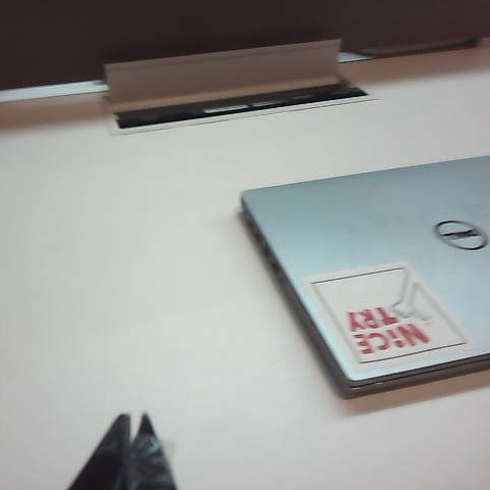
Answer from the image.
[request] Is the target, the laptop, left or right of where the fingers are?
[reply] right
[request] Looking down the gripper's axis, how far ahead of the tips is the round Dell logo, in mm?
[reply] roughly 293mm
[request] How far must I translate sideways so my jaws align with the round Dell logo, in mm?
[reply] right by 249mm
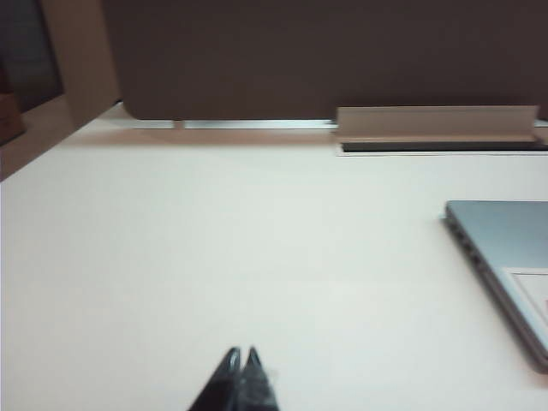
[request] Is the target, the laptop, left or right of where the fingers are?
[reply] right
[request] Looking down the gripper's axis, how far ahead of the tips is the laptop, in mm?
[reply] roughly 270mm
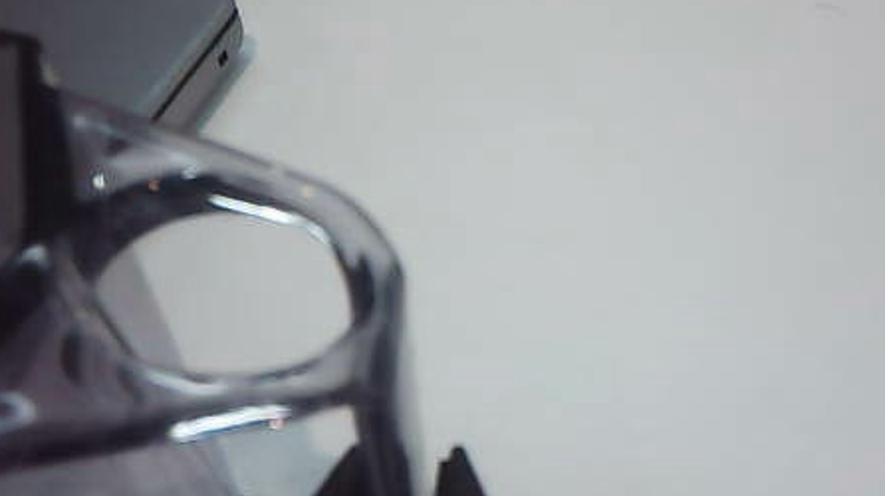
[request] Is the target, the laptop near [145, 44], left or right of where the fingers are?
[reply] left
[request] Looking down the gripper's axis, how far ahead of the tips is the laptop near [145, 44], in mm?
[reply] roughly 153mm
